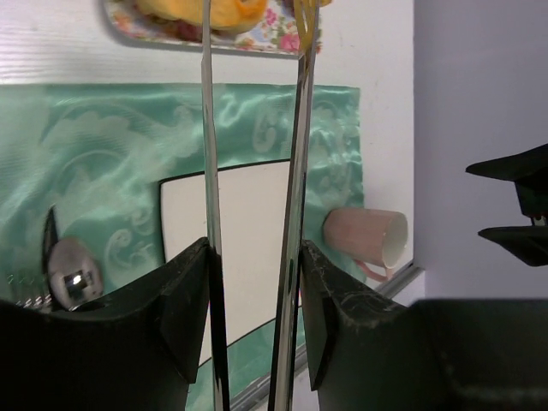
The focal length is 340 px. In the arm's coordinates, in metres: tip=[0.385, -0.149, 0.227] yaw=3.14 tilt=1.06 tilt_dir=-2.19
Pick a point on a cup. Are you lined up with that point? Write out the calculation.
Cup: pixel (372, 235)
Going straight down, the gripper lands at: (92, 212)
Error right in the picture ≈ 0.332 m
Error up in the picture ≈ -0.049 m
Picture right, in the arm's axes = (cos(yaw), sin(yaw)) = (cos(3.14), sin(3.14)) = (-1.000, 0.002)
Picture up, in the arm's axes = (-sin(yaw), cos(yaw)) = (-0.002, -1.000)
Move = error right * picture right + error up * picture up = 0.332 * (-1.000, 0.002) + (-0.049) * (-0.002, -1.000) = (-0.332, 0.050) m
New position = tip + move = (0.385, -0.149) + (-0.332, 0.050) = (0.053, -0.099) m
Length of the move = sqrt((-0.332)^2 + 0.050^2) = 0.336 m
Lined up (within 0.02 m)? 0.336 >= 0.02, so no
